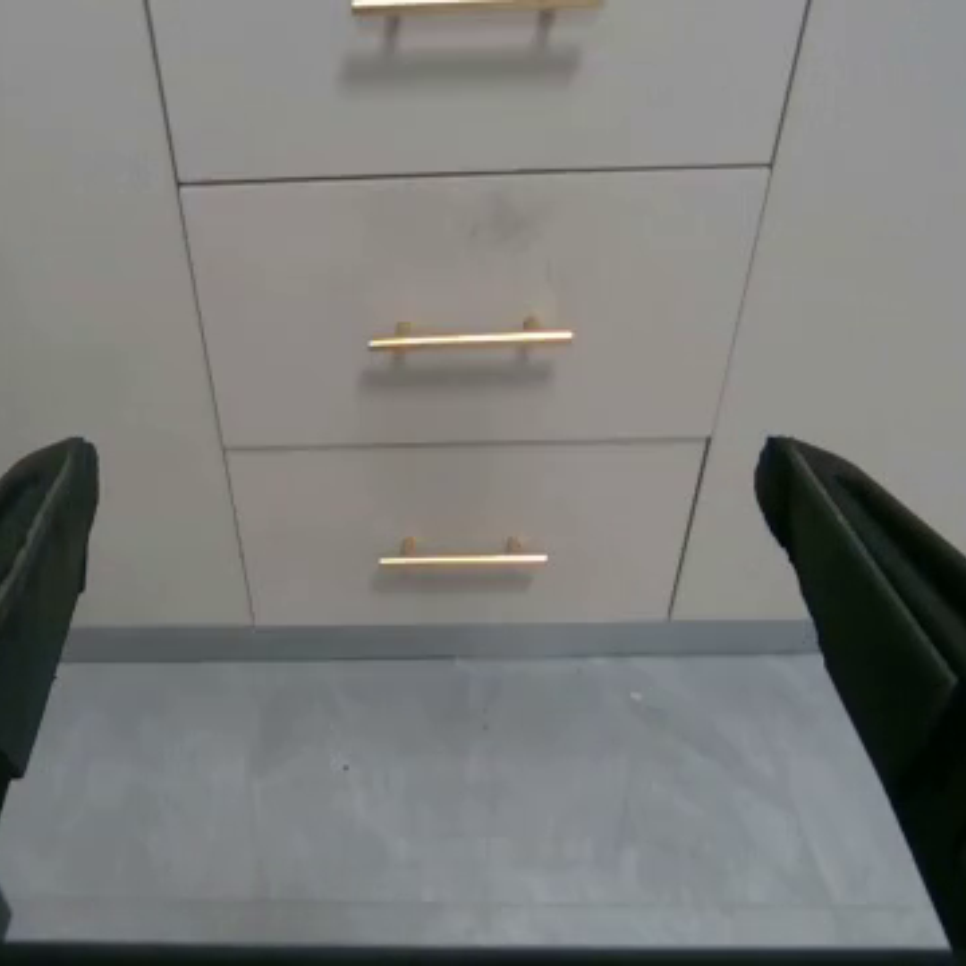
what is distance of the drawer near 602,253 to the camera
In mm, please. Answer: Estimated at 618 millimetres.
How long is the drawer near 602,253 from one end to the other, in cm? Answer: Around 39.2 centimetres long.
